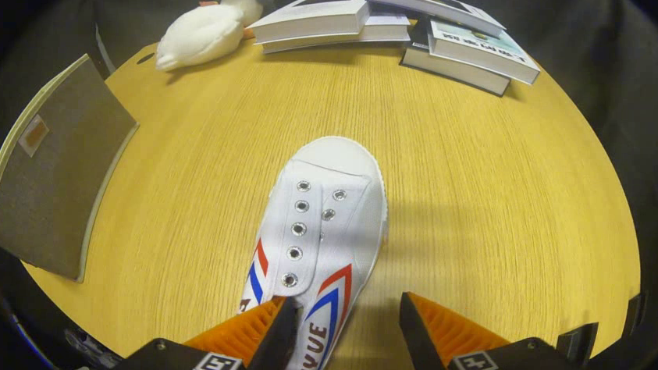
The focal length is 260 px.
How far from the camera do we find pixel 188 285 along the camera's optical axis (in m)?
0.195

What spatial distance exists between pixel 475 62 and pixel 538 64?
0.329 m

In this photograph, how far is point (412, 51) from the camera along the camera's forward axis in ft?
0.994

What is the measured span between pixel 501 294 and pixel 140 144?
48.1 cm

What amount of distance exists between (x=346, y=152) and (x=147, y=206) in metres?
0.234

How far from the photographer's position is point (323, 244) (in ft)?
0.519

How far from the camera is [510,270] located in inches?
6.97

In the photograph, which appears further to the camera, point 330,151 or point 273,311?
point 330,151

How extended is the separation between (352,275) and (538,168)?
0.859 ft

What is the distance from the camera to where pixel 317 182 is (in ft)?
0.591

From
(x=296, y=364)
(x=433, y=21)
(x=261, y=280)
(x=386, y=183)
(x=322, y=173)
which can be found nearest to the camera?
(x=296, y=364)

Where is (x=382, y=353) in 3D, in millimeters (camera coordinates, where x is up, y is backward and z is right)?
(-149, -154, 39)

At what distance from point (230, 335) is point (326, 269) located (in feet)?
0.247

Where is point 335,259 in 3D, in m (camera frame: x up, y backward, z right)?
(-0.053, -0.153, 0.003)

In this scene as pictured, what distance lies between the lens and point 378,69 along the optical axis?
0.327 metres

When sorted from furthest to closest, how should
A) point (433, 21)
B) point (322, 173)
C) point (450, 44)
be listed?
point (433, 21) > point (450, 44) > point (322, 173)

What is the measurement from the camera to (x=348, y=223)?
6.48 inches

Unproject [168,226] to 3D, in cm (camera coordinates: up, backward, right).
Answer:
(-4.6, -22.7, -16.9)

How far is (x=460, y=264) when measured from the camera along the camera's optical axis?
187 mm

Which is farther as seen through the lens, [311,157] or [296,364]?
[311,157]

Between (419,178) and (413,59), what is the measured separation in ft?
0.726

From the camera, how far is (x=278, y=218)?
6.67 inches

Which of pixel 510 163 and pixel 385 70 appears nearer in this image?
pixel 510 163
